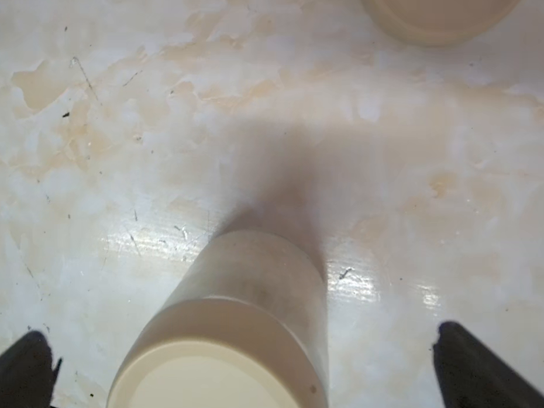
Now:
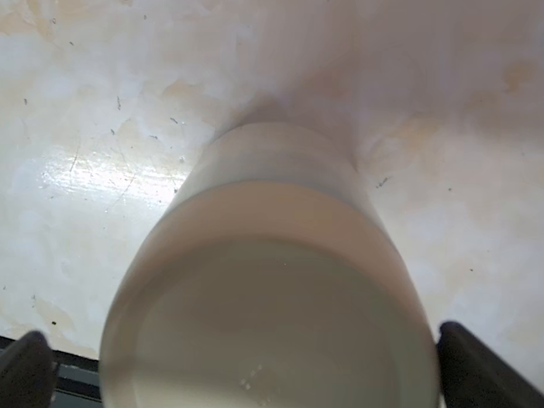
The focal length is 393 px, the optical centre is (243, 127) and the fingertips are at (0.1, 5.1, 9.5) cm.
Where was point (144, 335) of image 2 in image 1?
out of view
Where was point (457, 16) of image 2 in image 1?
[386, 140]
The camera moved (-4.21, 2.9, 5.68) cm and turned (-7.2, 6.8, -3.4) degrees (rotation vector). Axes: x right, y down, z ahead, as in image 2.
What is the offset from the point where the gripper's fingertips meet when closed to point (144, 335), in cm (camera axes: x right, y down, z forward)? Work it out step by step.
Match in image 1: out of view, so can't triangulate
Depth by eye ≈ 8.9 cm
Right of the camera ≈ -2.2 cm
Down from the camera ≈ 4.4 cm
From the fingertips = (right, down, depth) − fingertips = (-2.2, 4.4, 8.9) − (0.1, 5.1, 9.5) = (-2.3, -0.7, -0.6) cm
Between the fingers? maybe
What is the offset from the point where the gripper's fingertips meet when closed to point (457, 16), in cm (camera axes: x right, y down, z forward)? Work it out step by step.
Match in image 1: (386, 140)
Lens distortion: small
Without the rotation = (386, 140) rotated by (7.2, -6.8, 3.4) degrees = (336, 98)
Parallax in x = 336 − 457 = -121 px
Pixels from centre = 336 − 243 = 93 px
Depth = (focal length × move right − pixels from centre × move ahead) / parallax = (393 × (-4.21) − 93 × 5.68) / (-121) = (-1654.53 − 528.24) / (-121) = -2182.77 / (-121) = 18.0 cm
Right of the camera ≈ 9.8 cm
Down from the camera ≈ -4.7 cm
From the fingertips = (right, down, depth) − fingertips = (9.8, -4.7, 18.0) − (0.1, 5.1, 9.5) = (9.7, -9.8, 8.5) cm
Between the fingers? no
